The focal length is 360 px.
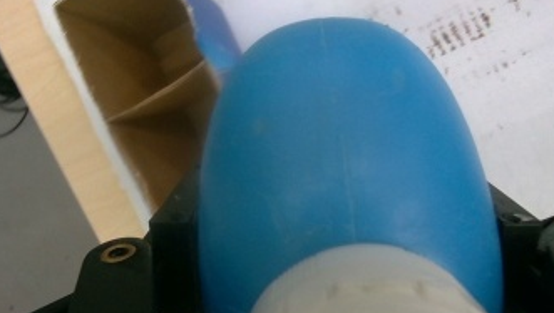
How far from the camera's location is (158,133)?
0.363 meters

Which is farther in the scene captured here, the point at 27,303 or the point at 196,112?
the point at 27,303

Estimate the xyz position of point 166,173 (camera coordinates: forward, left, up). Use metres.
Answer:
(0.347, 0.104, -0.016)

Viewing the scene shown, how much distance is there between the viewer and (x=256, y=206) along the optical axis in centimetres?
6.8

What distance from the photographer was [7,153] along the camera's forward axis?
1.297 m

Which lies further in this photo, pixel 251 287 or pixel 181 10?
pixel 181 10

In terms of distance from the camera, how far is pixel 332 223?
0.209ft

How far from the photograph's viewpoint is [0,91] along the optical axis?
49.52 inches

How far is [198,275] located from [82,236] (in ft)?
4.605

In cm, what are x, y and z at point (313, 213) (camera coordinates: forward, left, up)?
(6.5, -0.7, -1.0)

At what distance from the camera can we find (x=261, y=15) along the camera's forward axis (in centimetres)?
42.6

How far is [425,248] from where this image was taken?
2.46 inches

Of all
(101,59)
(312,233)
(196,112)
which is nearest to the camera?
(312,233)

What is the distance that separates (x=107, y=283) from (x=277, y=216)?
0.102ft

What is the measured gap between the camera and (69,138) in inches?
20.08

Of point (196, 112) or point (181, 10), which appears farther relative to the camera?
point (196, 112)

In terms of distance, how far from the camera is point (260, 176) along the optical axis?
2.74 inches

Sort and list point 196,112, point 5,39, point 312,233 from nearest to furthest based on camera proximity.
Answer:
1. point 312,233
2. point 196,112
3. point 5,39

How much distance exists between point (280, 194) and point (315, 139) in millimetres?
12

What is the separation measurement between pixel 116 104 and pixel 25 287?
1400 mm

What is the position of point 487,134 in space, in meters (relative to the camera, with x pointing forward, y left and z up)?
(0.405, -0.241, 0.025)

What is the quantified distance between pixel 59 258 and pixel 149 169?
124.4 cm

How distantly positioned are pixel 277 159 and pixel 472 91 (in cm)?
40.5
